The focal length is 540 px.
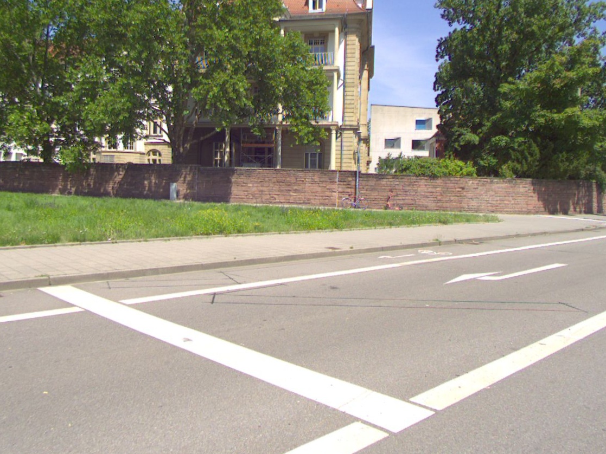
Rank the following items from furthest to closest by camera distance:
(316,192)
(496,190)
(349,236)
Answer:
(496,190), (316,192), (349,236)

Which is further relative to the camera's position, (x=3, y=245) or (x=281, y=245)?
(x=281, y=245)

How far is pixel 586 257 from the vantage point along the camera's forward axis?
46.7ft

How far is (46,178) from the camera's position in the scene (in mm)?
37342

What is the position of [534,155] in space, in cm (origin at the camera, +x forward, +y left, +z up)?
(3819, -1512, 467)

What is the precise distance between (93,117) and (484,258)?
24.4 m

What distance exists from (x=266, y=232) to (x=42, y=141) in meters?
30.8

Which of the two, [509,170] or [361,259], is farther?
[509,170]

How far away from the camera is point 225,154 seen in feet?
147

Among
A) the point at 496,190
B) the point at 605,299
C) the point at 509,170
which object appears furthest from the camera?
the point at 509,170

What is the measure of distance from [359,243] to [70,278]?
27.0 feet

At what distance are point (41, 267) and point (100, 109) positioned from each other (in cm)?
2395

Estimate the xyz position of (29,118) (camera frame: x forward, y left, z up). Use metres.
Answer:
(34.26, 18.64, 7.12)

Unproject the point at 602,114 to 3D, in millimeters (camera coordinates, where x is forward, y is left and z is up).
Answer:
(37246, -18874, 7004)

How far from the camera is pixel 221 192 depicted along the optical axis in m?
34.9

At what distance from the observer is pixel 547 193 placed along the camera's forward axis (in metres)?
38.7

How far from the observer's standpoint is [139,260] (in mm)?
9809

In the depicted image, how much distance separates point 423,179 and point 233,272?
87.9ft

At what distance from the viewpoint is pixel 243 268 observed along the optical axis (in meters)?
10.3

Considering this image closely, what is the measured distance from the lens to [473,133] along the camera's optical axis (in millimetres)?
59995

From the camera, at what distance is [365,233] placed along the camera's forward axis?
17068 millimetres

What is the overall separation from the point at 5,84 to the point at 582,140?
137 ft

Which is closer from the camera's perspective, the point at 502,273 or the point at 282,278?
the point at 282,278
